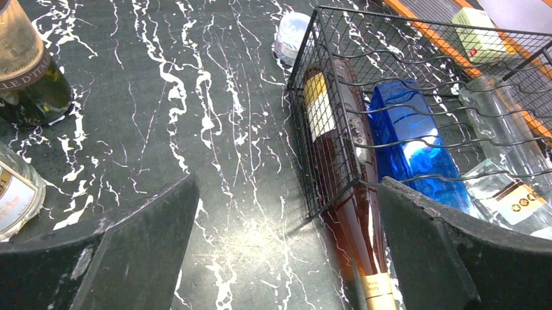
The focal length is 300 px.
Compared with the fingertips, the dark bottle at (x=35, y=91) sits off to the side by 25.2 centimeters left.
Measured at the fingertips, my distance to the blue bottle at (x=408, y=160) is 26.0 centimeters.
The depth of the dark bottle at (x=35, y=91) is 29.8 centimeters.
